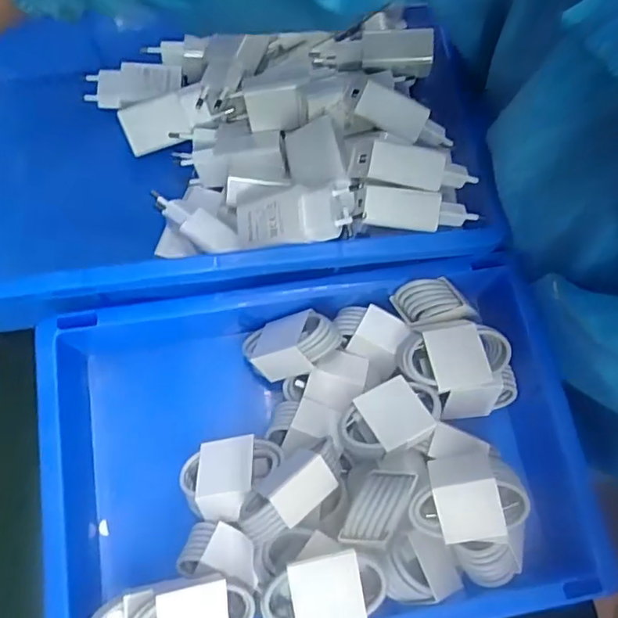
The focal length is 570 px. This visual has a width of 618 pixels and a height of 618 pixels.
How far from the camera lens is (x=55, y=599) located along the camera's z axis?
0.988 feet

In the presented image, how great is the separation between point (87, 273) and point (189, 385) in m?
0.110

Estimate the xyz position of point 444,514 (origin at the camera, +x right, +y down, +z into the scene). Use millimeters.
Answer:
(77, 116, 323)

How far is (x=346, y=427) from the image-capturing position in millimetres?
336

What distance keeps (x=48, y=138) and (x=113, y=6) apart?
18.9 centimetres

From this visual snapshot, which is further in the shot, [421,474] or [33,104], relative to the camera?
[33,104]

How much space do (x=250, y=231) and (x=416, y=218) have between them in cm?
10.1

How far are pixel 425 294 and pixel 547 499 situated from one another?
0.155 m

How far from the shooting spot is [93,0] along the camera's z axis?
0.929 ft

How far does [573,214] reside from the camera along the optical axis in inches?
10.98

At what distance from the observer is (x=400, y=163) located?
1.084 feet

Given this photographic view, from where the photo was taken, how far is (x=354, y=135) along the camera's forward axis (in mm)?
395

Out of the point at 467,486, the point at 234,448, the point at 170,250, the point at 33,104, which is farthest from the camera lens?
the point at 33,104

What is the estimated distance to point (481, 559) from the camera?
0.322 metres

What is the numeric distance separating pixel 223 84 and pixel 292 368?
21.7 centimetres

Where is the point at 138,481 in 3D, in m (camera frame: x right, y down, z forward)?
(-0.110, 0.112, 0.368)

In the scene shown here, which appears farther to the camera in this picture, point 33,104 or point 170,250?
point 33,104

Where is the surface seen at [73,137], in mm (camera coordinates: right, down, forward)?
(-185, -135, 447)

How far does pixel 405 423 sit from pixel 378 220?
12.0cm

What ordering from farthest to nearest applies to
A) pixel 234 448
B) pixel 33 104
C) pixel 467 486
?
pixel 33 104
pixel 234 448
pixel 467 486

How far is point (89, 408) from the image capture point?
377mm

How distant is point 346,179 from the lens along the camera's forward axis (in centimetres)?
35.5

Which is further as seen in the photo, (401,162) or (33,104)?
(33,104)
